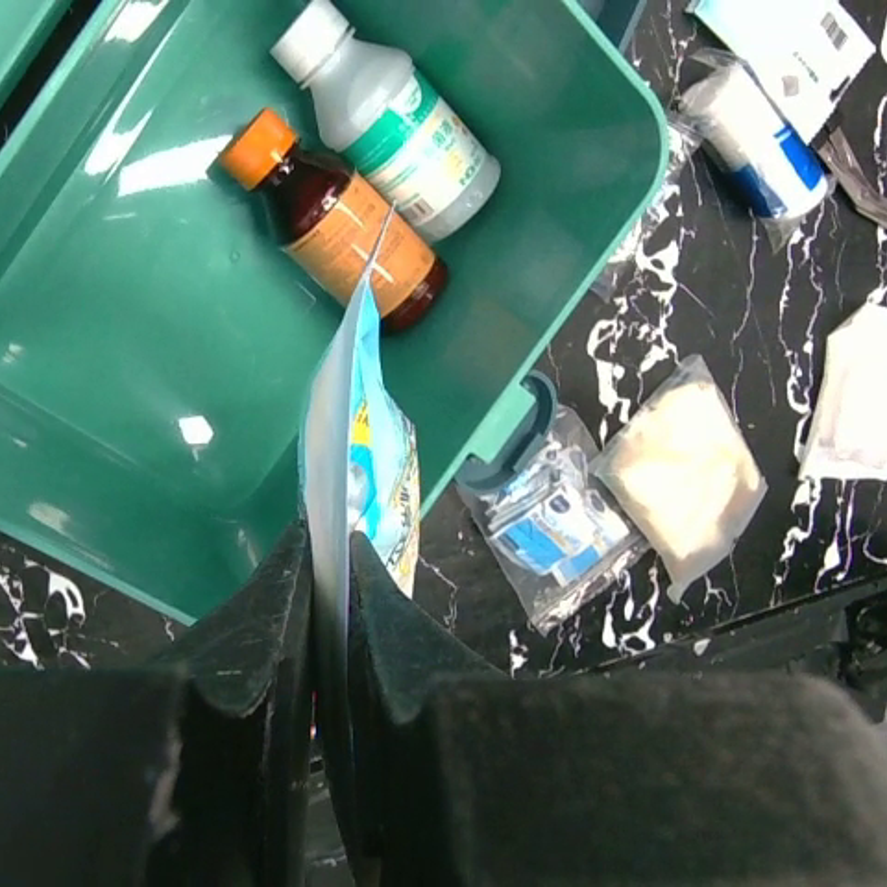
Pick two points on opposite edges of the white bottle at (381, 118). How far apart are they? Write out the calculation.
Physical size ~ 4.1 cm
Endpoints: (346, 156), (422, 76)
Size in the image = sqrt((422 - 346)**2 + (156 - 76)**2) = 110 px
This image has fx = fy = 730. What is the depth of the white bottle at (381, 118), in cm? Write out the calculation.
Depth = focal length * physical size / size in the image = 730 * 4.1 / 110 = 27.2 cm
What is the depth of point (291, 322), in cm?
32.8
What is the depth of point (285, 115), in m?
0.302
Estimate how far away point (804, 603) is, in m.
0.493
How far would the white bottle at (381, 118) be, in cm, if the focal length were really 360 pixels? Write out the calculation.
Depth = focal length * physical size / size in the image = 360 * 4.1 / 110 = 13.4 cm
